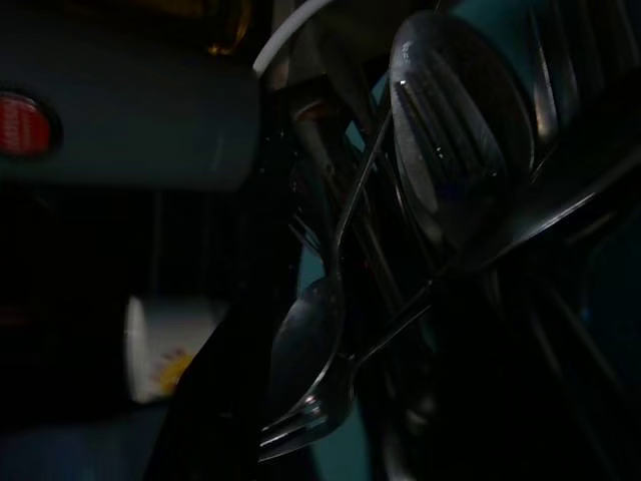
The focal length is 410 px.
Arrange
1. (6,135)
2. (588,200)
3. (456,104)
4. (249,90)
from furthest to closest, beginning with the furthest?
(249,90) → (6,135) → (456,104) → (588,200)

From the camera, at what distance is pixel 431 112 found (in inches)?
4.35

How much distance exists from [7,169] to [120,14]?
14.5 cm

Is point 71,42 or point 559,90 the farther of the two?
point 71,42

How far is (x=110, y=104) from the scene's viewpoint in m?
0.259

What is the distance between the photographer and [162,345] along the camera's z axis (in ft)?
0.997

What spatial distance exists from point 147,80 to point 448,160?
0.781 feet

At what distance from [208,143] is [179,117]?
0.027 m

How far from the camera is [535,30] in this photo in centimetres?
9.2

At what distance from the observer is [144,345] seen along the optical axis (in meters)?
0.300

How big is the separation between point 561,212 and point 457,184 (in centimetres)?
3.3

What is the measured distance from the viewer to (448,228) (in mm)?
108

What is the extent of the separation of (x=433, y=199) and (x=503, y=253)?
33 mm

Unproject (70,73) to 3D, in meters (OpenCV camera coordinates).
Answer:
(-0.155, -0.100, 0.245)

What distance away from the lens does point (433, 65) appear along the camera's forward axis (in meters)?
0.108

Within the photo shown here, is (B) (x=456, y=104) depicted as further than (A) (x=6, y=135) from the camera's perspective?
No

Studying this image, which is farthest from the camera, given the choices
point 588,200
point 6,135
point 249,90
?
point 249,90

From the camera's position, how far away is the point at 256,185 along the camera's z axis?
325 millimetres

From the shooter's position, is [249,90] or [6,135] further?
[249,90]

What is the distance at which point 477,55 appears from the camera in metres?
0.101

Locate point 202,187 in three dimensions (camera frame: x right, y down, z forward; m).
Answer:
(-0.100, -0.041, 0.335)

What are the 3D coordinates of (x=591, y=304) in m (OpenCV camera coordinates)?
(0.052, 0.013, 0.079)

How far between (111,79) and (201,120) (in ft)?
0.201
